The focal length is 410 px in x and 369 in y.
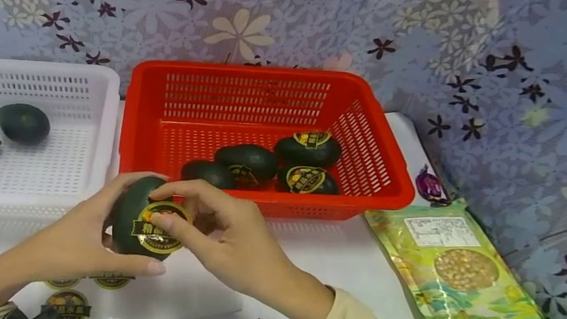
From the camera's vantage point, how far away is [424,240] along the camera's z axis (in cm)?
57.6

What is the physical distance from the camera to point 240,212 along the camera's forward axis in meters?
0.324

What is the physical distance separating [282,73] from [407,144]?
0.846 feet

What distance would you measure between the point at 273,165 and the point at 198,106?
0.744 feet

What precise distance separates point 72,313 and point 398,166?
43.7 centimetres

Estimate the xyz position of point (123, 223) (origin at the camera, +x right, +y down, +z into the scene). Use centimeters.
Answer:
(-13.8, 6.3, 34.0)

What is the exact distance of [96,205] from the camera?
332 mm

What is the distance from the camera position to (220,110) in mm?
740

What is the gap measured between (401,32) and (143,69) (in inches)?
15.03

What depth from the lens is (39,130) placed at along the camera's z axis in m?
0.531

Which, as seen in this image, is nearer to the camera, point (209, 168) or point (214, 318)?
point (214, 318)

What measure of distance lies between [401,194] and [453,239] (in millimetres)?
113

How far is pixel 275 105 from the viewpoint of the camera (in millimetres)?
764

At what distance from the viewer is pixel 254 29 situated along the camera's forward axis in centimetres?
59.8

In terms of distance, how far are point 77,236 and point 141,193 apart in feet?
0.235

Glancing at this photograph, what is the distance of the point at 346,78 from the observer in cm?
66.7

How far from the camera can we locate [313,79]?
67.2cm

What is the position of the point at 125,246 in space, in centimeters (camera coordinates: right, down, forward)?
(-13.9, 8.6, 34.2)

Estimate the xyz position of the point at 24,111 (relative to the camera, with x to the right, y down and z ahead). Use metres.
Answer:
(-0.356, -0.078, 0.509)
